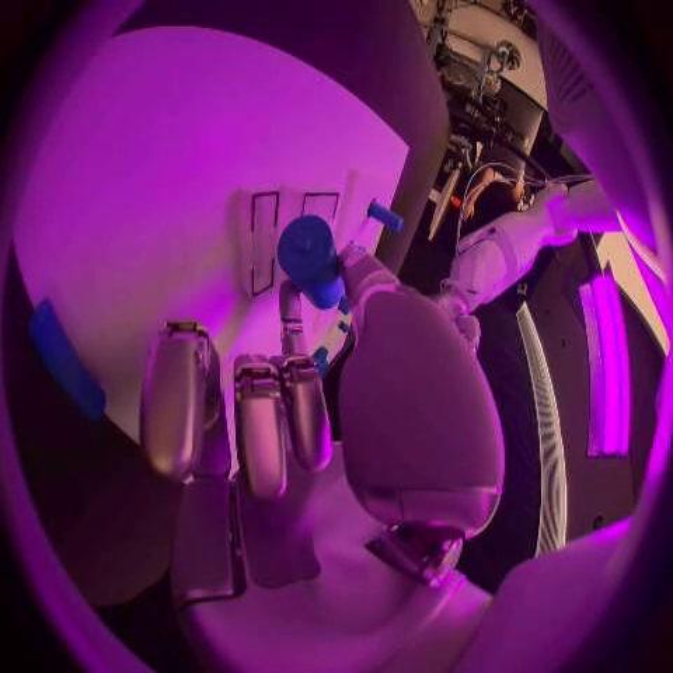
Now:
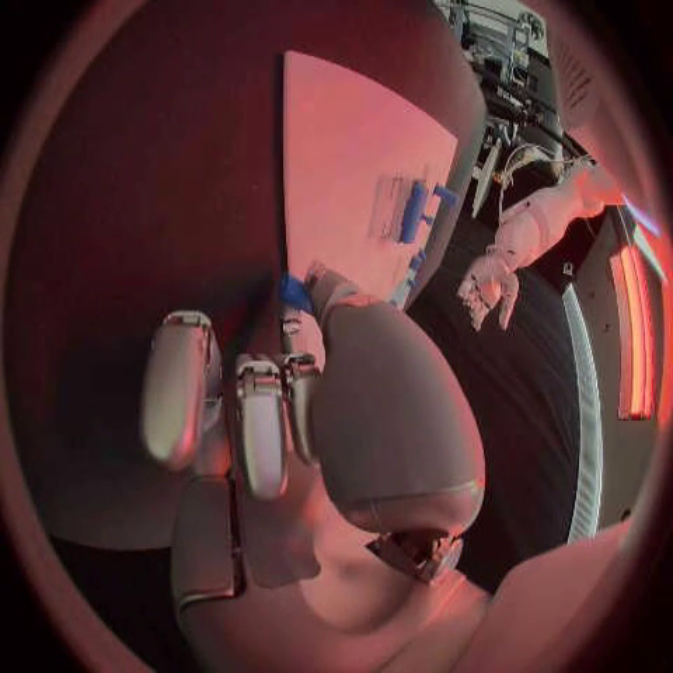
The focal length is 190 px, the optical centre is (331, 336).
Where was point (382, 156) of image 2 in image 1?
[234, 157]
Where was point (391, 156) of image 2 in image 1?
[264, 155]
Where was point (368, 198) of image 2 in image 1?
[213, 237]
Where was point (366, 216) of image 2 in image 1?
[220, 266]
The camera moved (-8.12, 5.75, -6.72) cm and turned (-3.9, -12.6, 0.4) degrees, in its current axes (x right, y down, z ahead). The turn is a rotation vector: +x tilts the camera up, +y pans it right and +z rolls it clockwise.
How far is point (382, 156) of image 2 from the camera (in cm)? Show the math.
In image 1: (234, 157)
Lens distortion: too large to triangulate
Estimated depth ≈ 14.5 cm
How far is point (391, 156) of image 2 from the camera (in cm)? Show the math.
In image 1: (264, 155)
Lens distortion: too large to triangulate
Estimated depth ≈ 15.4 cm
